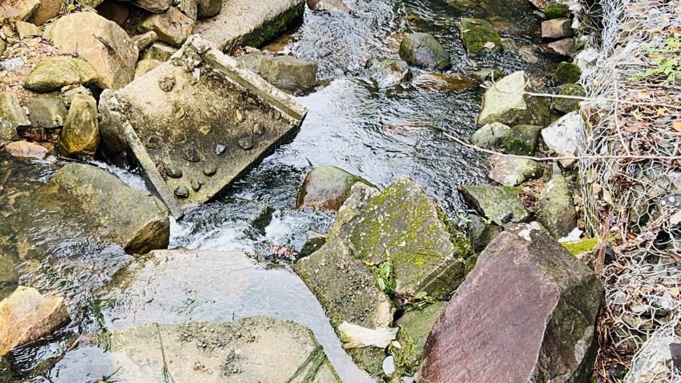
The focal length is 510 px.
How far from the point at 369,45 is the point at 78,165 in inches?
208

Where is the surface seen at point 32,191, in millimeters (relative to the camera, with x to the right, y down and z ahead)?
(-2704, 3, 4508)

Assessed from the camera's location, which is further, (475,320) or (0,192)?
(0,192)

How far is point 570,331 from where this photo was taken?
289cm

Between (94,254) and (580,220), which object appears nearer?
(94,254)

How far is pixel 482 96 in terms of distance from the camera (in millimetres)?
7246

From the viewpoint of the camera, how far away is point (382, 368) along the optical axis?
3.44 m

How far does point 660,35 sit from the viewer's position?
484cm

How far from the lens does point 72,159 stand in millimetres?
5242

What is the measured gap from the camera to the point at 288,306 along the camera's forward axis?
3850 millimetres

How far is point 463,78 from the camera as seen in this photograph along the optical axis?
25.1 ft

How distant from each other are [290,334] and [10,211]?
262 cm

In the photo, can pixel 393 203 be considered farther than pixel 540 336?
Yes

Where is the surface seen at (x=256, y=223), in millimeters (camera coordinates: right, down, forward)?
(-833, 313, 5086)

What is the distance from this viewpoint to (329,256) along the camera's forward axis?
4.01 metres

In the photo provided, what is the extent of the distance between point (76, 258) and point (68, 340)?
0.82m

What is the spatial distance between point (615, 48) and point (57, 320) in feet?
19.1

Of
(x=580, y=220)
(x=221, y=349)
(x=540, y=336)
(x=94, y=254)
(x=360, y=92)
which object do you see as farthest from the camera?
(x=360, y=92)

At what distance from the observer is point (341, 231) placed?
424 cm

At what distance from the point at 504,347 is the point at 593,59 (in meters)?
5.52

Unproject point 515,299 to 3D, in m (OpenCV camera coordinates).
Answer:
(1.02, 0.63, 3.01)

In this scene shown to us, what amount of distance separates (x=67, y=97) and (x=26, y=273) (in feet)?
8.22

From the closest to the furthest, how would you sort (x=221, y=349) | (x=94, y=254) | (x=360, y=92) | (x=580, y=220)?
(x=221, y=349)
(x=94, y=254)
(x=580, y=220)
(x=360, y=92)
